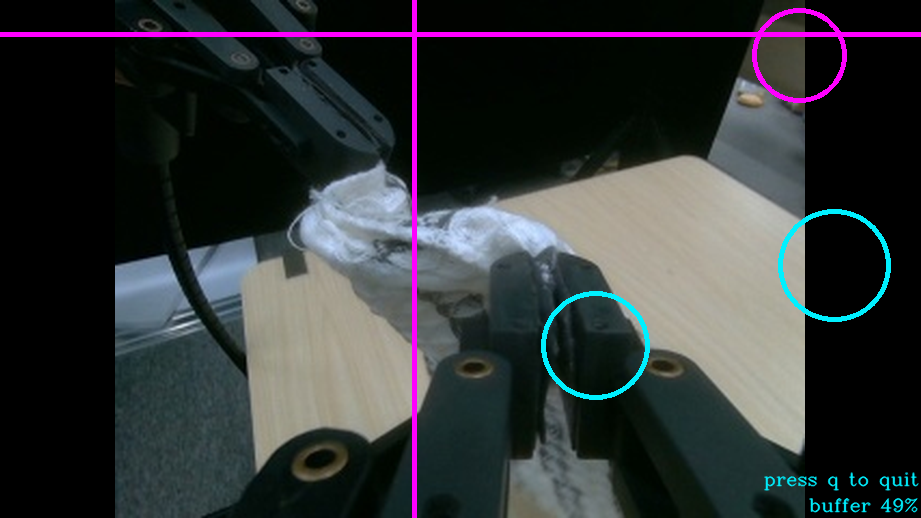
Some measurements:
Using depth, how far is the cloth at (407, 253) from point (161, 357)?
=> 131.7 cm
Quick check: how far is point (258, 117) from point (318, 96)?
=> 1.9 cm
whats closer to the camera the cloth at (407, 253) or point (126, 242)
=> the cloth at (407, 253)
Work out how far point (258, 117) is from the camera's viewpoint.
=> 14.2 cm
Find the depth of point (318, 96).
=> 14.1 cm
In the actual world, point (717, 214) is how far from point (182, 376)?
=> 118.0 cm
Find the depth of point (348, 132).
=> 13.6 cm
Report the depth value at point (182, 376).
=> 114.6 cm
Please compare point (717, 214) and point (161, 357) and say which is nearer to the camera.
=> point (717, 214)
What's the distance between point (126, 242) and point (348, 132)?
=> 131.9 cm
